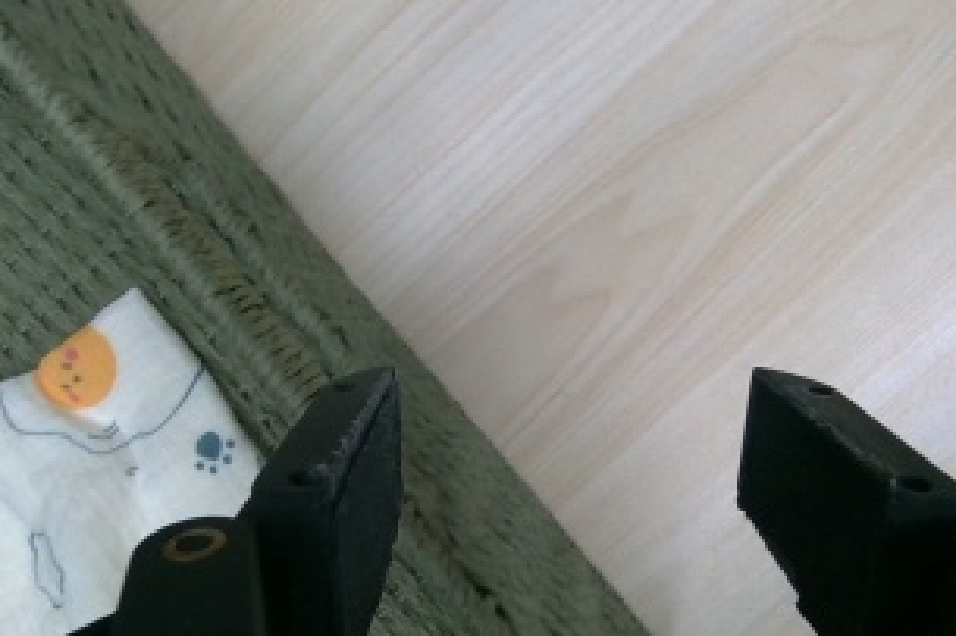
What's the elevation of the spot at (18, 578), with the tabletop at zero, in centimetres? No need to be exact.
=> 2
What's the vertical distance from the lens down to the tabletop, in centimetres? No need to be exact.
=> 26
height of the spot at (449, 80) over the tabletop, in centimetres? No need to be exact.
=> 0
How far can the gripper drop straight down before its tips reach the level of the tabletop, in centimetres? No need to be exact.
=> 15
